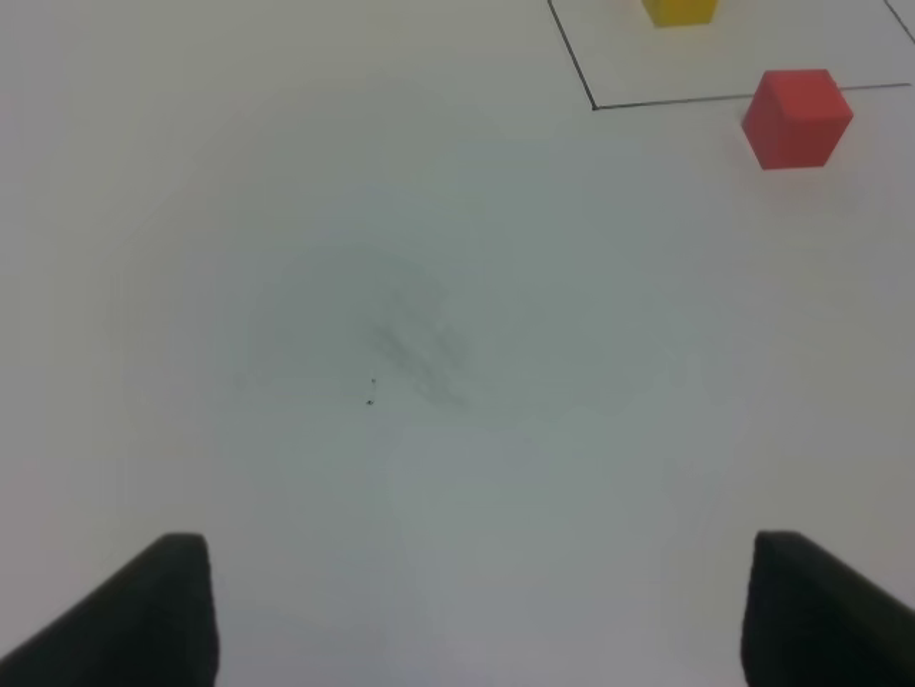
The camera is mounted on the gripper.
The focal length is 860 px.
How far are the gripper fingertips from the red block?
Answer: 427 mm
